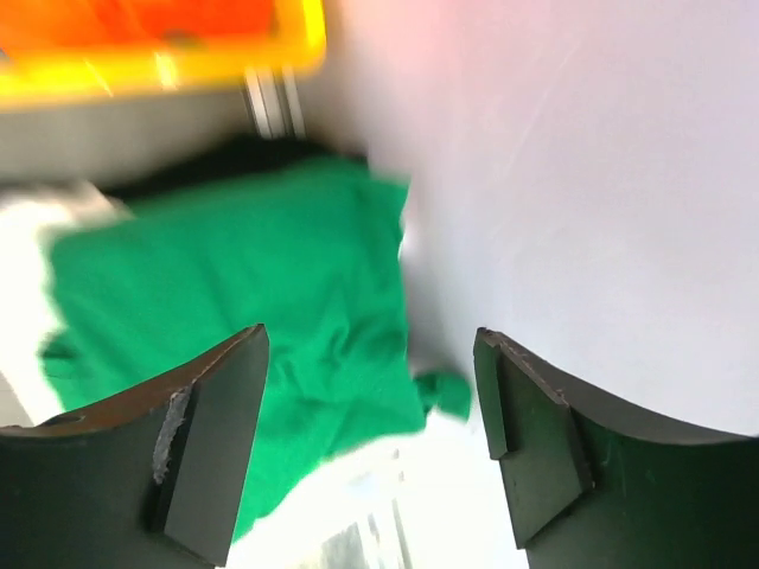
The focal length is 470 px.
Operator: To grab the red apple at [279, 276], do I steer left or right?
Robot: No red apple visible.
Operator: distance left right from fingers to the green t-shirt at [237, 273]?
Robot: Left by 7.1 cm.
